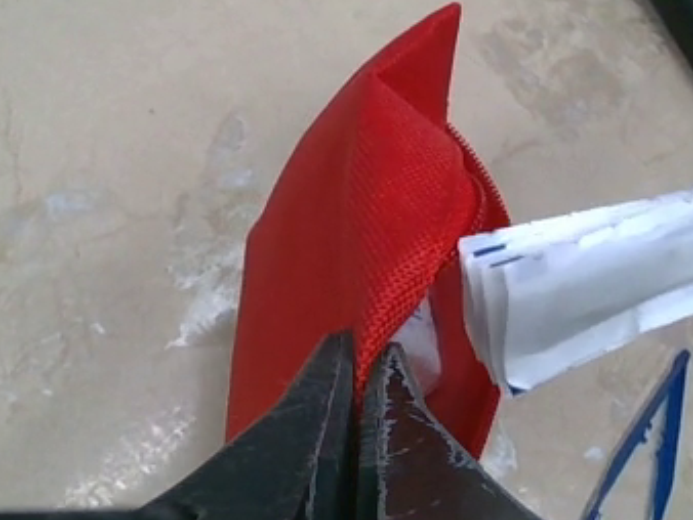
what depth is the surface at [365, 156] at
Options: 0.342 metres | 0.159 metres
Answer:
0.159 metres
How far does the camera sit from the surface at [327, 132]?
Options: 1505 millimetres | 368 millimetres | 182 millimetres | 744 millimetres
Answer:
182 millimetres
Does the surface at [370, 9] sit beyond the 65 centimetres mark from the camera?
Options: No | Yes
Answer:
No
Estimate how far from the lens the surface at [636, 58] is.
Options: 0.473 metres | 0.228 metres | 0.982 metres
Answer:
0.473 metres
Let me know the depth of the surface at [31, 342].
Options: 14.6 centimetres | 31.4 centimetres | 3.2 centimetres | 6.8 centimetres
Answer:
31.4 centimetres
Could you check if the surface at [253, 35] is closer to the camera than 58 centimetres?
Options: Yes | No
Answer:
Yes
